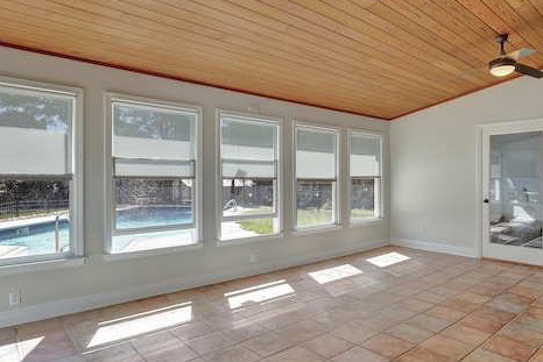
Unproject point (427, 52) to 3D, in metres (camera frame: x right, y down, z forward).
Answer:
(1.86, -1.53, 4.08)

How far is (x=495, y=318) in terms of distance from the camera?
3236 millimetres

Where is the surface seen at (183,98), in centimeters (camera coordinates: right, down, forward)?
(-105, -100, 438)

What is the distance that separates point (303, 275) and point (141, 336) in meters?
2.37

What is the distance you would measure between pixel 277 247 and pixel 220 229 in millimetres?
1002

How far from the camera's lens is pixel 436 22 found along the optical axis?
3.42m

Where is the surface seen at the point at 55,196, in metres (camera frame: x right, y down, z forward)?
(-2.16, 0.16, 3.70)

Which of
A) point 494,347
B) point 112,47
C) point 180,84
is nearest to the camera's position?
point 494,347

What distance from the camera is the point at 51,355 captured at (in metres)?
2.83

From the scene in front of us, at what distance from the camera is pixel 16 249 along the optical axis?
353 centimetres

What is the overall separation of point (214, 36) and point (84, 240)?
246cm

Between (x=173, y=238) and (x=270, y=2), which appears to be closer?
(x=270, y=2)

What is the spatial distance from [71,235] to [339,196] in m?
3.97

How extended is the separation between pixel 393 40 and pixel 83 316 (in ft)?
14.0

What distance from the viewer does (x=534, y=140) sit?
5.03 metres

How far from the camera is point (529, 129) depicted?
5052mm

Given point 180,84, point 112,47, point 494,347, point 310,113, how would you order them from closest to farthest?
1. point 494,347
2. point 112,47
3. point 180,84
4. point 310,113

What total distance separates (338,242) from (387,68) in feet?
9.80

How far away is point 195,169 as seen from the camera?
4490 mm

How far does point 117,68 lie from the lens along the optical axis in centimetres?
395

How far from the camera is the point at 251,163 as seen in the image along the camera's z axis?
501cm

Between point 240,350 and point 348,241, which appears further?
point 348,241

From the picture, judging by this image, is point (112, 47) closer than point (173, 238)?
Yes
